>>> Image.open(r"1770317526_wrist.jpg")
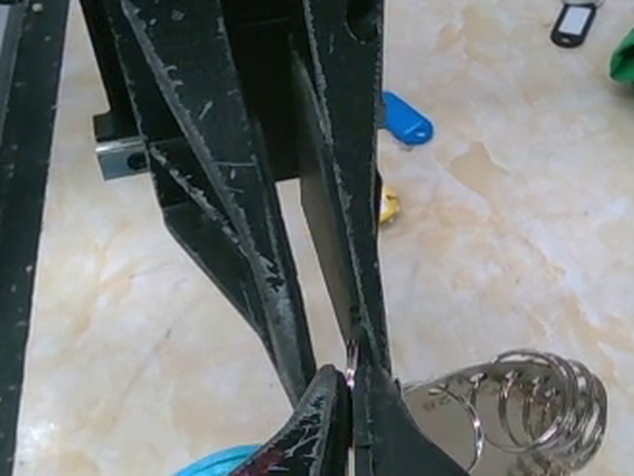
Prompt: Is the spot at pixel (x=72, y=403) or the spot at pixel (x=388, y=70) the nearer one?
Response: spot at pixel (x=72, y=403)

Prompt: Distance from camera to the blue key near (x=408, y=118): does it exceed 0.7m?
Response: nope

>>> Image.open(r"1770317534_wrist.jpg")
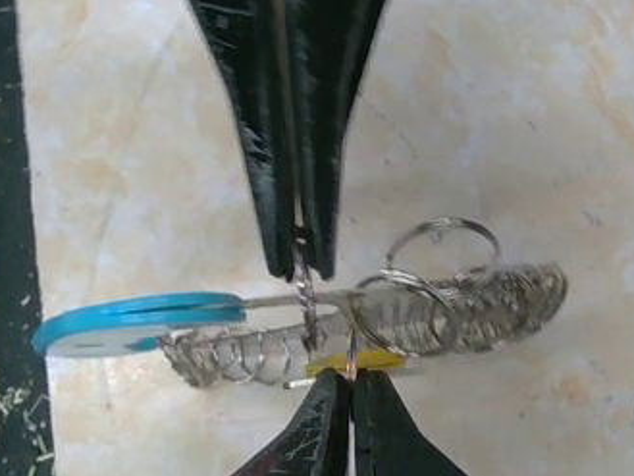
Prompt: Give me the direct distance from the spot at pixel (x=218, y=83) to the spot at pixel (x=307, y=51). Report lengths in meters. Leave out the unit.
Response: 0.219

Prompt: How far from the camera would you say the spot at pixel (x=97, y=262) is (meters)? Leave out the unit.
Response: 0.318

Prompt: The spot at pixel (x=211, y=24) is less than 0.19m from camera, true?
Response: yep

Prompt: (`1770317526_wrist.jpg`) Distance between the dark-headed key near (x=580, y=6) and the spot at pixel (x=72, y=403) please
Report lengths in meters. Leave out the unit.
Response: 0.394

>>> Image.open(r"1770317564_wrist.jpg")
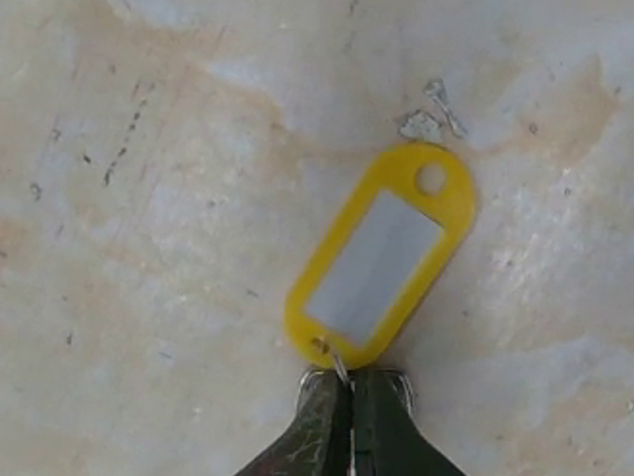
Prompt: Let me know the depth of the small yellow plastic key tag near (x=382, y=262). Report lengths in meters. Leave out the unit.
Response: 0.146

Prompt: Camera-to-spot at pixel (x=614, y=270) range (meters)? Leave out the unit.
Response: 0.143

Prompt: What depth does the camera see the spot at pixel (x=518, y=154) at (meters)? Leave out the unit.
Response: 0.139

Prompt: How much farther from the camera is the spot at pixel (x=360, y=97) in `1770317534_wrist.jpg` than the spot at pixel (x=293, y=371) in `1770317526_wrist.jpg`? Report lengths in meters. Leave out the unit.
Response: 0.166

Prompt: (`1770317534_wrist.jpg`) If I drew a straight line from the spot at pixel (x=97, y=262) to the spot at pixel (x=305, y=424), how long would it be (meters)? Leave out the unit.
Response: 0.227

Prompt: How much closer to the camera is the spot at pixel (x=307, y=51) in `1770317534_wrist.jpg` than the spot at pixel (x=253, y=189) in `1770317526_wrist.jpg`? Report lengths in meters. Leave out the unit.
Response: 0.036

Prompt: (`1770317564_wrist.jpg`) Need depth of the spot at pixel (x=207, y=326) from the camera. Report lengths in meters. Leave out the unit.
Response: 0.153

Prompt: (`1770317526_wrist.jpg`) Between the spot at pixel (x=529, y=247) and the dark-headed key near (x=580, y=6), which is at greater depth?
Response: dark-headed key near (x=580, y=6)

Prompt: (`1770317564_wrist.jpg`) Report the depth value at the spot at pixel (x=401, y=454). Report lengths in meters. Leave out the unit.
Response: 0.096

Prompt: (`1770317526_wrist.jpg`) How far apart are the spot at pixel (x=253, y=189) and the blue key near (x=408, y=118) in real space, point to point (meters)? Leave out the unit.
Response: 0.302

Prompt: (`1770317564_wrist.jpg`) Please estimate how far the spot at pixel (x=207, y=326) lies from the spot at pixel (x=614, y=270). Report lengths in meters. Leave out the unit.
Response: 0.081

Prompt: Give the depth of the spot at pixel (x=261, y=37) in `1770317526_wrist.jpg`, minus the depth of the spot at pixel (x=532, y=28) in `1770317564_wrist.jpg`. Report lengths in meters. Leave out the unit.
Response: 0.033

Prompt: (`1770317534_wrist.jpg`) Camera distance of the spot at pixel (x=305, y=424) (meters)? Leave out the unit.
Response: 0.109

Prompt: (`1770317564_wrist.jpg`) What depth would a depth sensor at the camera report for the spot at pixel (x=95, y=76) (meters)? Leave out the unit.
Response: 0.141

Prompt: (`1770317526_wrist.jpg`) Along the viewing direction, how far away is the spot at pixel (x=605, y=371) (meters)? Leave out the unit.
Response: 0.341

